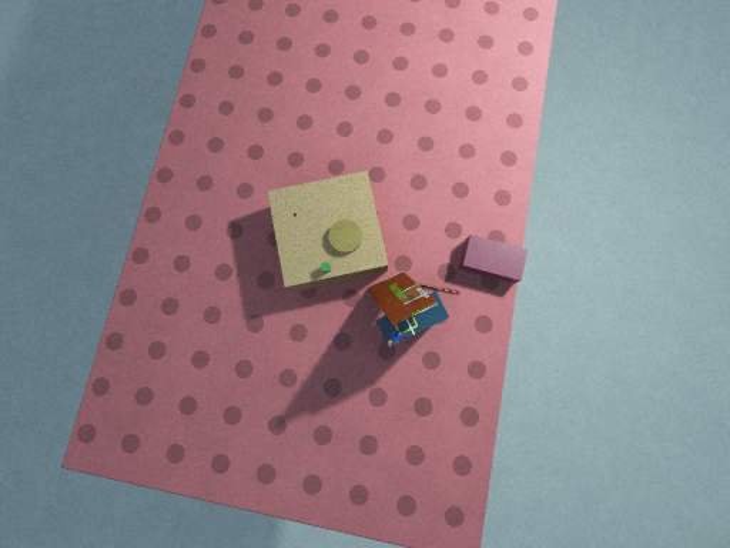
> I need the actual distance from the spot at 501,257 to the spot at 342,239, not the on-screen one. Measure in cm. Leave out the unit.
20
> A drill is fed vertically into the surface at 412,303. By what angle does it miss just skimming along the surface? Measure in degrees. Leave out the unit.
27
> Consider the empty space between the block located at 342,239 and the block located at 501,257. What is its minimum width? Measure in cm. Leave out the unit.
9
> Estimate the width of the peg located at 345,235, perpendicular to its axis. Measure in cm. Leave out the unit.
4
